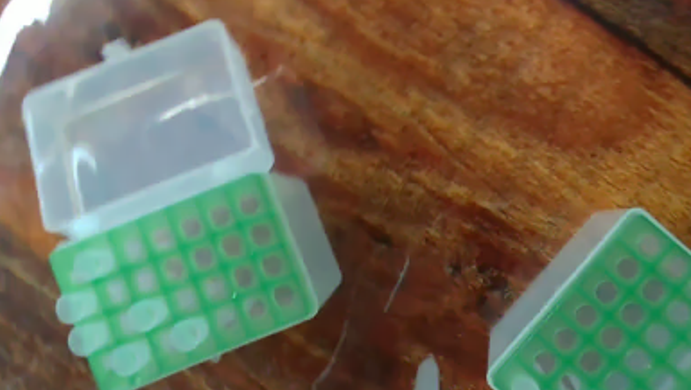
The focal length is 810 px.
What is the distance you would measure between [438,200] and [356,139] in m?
0.072

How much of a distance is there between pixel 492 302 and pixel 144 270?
0.238 metres

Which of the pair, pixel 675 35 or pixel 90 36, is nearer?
pixel 675 35

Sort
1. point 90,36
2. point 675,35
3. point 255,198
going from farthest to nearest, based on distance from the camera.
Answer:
point 90,36, point 675,35, point 255,198

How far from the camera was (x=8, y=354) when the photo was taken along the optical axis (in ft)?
1.940

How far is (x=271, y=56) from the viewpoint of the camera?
1.884ft

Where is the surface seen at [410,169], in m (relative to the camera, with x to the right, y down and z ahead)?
(0.045, -0.018, 0.564)

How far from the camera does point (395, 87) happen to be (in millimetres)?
566

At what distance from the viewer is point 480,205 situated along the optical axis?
559 mm

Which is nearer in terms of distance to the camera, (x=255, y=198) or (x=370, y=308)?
(x=255, y=198)

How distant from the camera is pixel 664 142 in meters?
0.547

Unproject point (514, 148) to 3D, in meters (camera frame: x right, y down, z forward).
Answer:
(0.118, -0.033, 0.557)

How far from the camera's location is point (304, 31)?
0.572m

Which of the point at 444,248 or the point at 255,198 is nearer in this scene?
the point at 255,198

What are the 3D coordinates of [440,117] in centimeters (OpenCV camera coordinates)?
(6.6, -5.4, 56.2)

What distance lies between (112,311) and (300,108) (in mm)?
196

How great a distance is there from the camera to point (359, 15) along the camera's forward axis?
0.568 meters

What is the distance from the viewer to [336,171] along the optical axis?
57.0 cm

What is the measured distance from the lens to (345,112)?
22.41 inches

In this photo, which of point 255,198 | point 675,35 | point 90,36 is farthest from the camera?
point 90,36

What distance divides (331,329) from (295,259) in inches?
5.56

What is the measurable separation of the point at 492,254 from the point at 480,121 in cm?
9.3

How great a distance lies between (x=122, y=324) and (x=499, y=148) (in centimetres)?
27.0
